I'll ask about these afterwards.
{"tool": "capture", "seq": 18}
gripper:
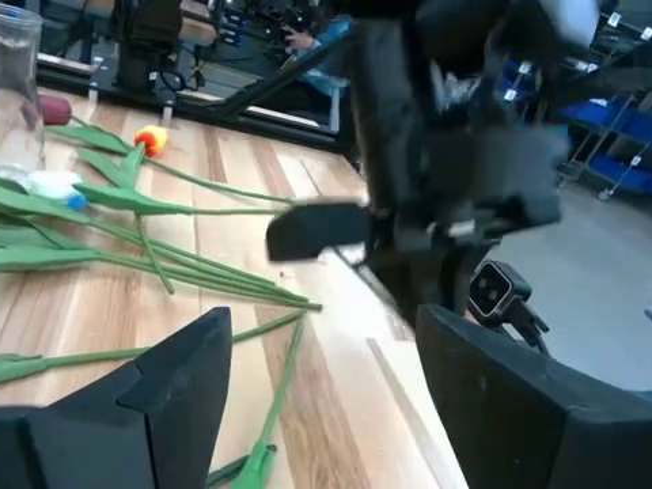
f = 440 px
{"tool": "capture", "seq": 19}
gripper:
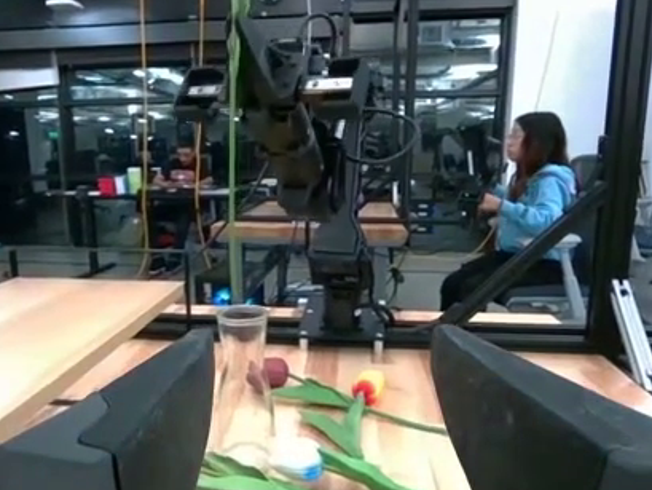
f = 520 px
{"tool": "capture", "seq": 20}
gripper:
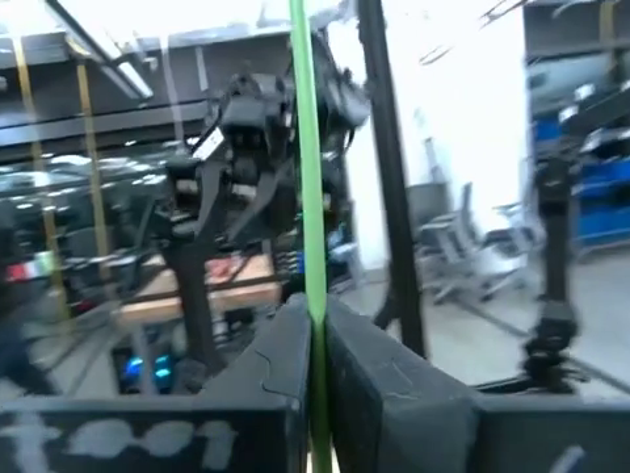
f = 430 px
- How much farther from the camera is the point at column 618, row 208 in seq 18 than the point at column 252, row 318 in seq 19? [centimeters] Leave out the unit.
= 523
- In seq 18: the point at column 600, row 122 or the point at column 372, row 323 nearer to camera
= point at column 372, row 323
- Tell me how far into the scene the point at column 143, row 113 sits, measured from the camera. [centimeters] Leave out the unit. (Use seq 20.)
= 461
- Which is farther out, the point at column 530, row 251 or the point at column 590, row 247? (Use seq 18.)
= point at column 590, row 247
